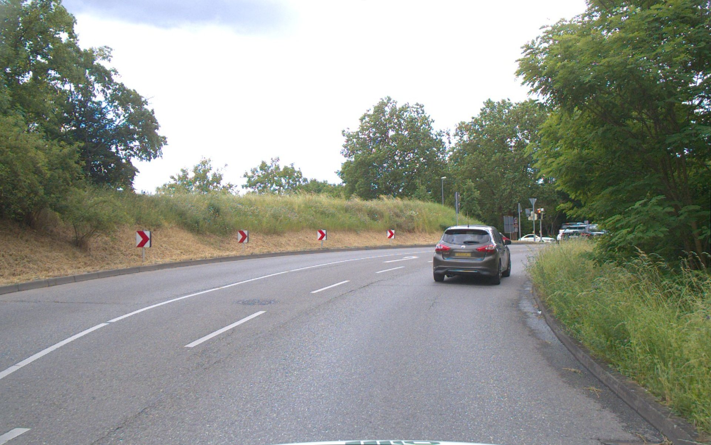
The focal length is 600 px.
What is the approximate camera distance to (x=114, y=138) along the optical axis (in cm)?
2641

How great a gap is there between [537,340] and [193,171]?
52013 millimetres

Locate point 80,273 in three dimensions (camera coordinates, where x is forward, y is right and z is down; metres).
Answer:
(14.74, -6.92, 1.28)

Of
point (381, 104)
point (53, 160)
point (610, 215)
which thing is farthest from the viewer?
point (381, 104)

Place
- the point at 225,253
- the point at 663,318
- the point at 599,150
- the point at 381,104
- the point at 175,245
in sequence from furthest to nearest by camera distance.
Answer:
the point at 381,104, the point at 225,253, the point at 175,245, the point at 599,150, the point at 663,318

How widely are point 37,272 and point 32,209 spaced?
244cm

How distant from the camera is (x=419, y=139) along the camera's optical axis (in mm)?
73330

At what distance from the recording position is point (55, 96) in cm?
2613

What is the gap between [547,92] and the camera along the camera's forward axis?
9079 millimetres

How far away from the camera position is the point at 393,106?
7432 centimetres

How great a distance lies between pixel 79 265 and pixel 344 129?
191 feet

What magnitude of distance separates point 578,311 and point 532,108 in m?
3.37

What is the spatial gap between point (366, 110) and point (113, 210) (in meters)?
56.3

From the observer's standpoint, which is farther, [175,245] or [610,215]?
[175,245]

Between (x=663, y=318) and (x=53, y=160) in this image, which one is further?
(x=53, y=160)

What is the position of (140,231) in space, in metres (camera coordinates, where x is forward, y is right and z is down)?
(19.11, -7.06, 0.38)

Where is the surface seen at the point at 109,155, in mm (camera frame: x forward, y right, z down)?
(25710, -10852, -2613)

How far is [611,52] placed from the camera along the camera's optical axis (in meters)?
7.53

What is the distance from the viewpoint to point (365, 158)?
68205mm

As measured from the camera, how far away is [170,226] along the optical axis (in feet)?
82.5

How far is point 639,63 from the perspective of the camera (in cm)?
839

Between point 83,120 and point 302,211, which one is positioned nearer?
point 83,120

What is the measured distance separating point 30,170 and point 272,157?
1833 inches
